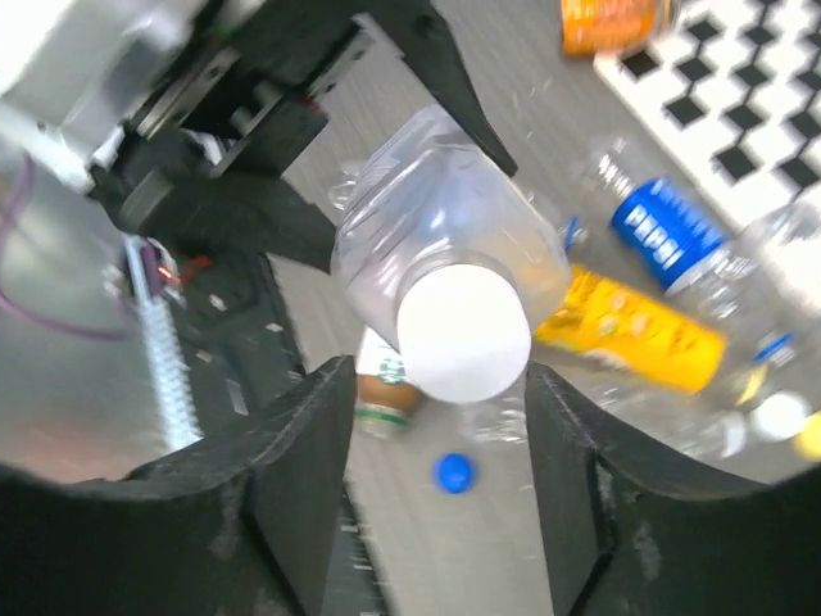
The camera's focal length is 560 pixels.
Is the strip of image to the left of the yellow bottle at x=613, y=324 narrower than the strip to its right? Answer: no
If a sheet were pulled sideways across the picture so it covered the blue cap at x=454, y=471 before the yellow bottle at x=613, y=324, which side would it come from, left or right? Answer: left
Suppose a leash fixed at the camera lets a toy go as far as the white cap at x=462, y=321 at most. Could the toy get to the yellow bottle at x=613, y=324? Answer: no
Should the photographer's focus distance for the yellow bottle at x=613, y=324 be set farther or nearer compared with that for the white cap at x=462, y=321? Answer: farther
